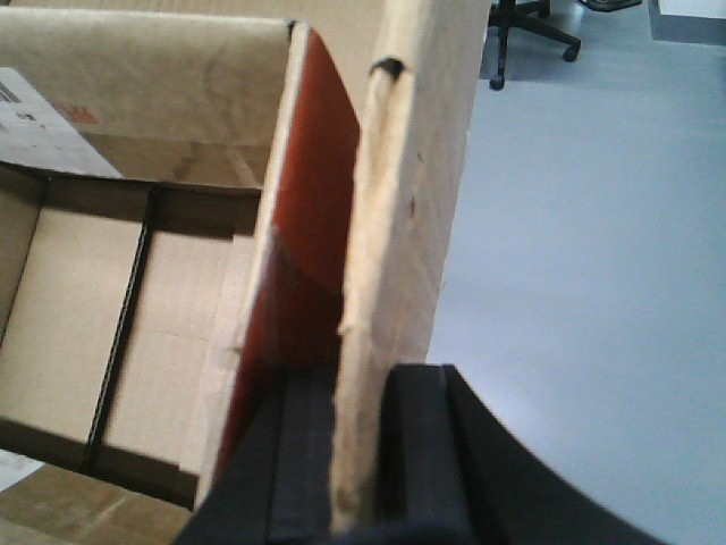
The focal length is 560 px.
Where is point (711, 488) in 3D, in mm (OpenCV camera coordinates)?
(688, 467, 1093)

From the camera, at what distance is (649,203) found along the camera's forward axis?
1423 mm

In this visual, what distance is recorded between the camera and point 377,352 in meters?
0.094

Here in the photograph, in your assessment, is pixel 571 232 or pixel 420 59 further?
pixel 571 232

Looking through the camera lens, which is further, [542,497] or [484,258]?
[484,258]

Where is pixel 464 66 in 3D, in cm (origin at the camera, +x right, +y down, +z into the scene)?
(3.4, -6.0, 18.2)

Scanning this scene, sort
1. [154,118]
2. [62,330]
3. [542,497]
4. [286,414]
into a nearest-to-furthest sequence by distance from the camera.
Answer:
[542,497]
[286,414]
[154,118]
[62,330]

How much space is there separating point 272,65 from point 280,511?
0.456ft

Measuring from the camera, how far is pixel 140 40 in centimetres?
17.9

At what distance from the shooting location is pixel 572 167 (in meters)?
1.478

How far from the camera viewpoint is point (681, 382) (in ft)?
4.109

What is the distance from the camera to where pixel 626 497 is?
1.193 meters

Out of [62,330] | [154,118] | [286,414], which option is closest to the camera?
[286,414]

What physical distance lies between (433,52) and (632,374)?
1.342 m

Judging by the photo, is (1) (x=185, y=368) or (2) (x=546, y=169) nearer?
(1) (x=185, y=368)

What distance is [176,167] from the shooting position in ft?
0.875

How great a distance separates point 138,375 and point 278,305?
0.588ft

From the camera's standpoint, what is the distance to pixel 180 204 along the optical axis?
29.5 cm

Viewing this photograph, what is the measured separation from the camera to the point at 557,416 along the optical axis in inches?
49.38

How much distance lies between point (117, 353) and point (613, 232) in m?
1.352

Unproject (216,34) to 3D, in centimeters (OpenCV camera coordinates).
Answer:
(-4.4, -6.6, 16.9)

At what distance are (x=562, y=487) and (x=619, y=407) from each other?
1.339 m

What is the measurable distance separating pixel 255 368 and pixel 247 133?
0.140 m
